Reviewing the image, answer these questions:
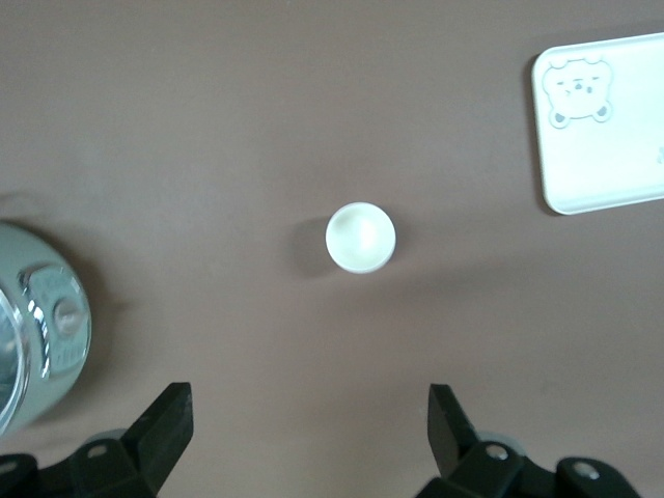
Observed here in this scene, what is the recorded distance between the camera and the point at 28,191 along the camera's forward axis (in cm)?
48.5

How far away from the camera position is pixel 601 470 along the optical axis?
0.097 metres

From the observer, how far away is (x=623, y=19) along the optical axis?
1.777ft

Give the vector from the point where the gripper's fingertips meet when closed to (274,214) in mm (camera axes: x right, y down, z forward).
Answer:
(-68, -113, 354)

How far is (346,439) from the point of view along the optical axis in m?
0.557

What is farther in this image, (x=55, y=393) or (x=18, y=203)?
(x=18, y=203)

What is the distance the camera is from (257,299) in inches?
20.73

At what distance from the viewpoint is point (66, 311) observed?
0.423m

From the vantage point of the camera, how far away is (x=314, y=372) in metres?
0.544

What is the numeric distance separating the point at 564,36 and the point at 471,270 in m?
0.338

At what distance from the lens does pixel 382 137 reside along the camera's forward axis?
52.4 centimetres

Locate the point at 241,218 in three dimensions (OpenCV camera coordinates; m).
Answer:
(-0.120, -0.045, 0.515)

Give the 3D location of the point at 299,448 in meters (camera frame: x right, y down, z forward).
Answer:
(-0.050, 0.269, 0.552)

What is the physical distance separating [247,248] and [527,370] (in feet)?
1.416

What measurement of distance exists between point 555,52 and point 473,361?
43.4cm

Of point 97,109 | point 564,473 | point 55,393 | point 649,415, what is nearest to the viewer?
point 564,473

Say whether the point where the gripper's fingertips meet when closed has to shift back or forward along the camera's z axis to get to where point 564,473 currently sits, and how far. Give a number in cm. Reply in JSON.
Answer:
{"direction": "back", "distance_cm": 6.8}

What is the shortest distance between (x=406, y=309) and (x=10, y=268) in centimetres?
44.8

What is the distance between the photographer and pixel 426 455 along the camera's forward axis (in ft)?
1.878

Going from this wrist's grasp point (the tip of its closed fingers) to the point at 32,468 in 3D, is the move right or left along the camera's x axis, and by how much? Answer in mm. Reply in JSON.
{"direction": "left", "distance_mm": 65}

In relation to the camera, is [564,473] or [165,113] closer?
[564,473]

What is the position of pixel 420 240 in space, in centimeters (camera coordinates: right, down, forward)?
(11.5, -1.8, 54.1)

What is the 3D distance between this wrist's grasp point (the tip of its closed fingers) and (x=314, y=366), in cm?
39.0

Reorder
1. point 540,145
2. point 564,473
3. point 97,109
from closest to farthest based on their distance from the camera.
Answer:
point 564,473 < point 97,109 < point 540,145

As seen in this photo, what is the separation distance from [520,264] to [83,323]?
556mm

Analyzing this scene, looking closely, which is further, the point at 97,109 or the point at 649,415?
the point at 649,415

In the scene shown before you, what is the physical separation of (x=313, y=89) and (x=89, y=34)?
27.3cm
